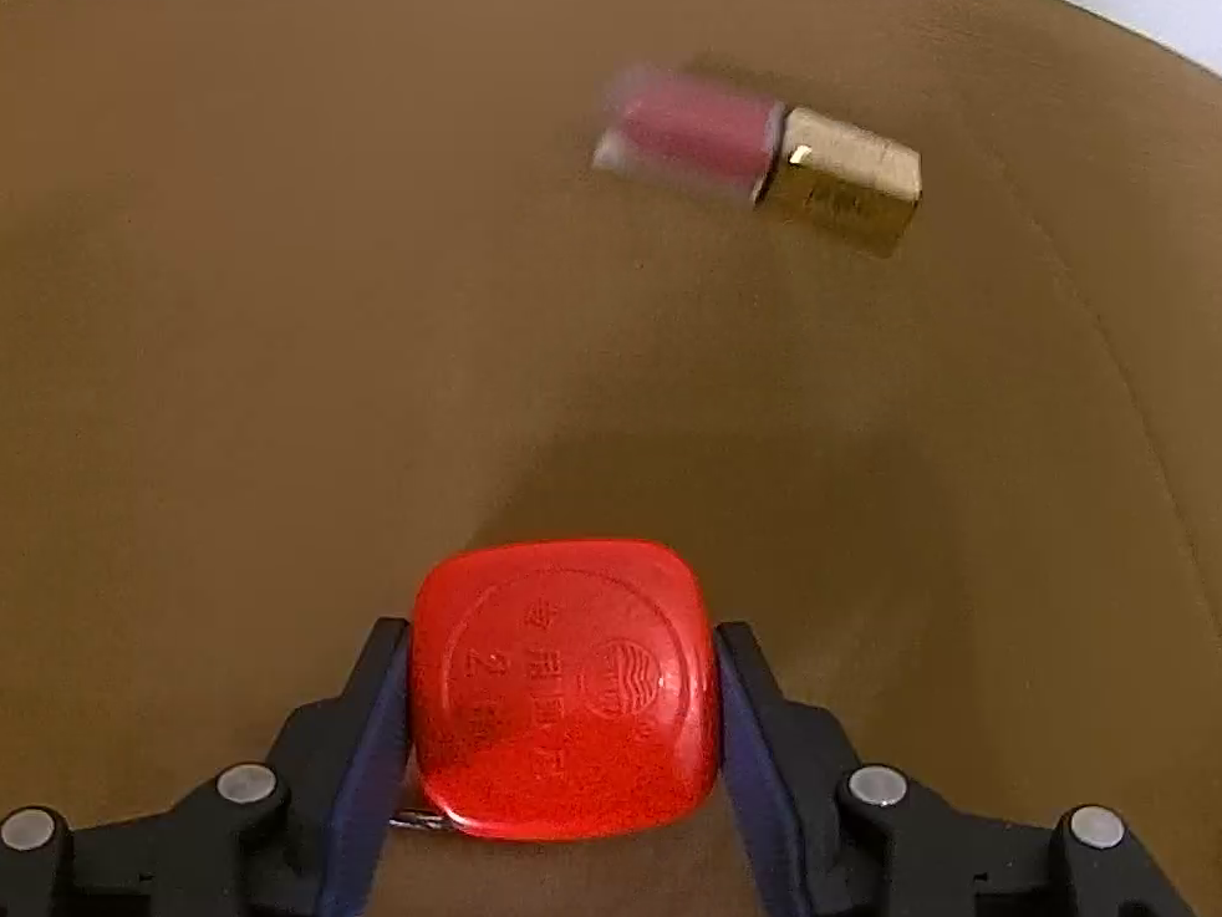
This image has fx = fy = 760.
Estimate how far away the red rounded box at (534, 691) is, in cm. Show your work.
Physical span ~ 4.3 cm
Endpoints: (411, 698), (715, 683)
Span in the image = sqrt((715 - 411)**2 + (698 - 683)**2) = 304 px
Depth = focal length * physical span / span in the image = 760 * 4.3 / 304 = 10.8 cm
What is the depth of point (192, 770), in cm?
11.5
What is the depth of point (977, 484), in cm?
15.8
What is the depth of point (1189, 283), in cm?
20.0
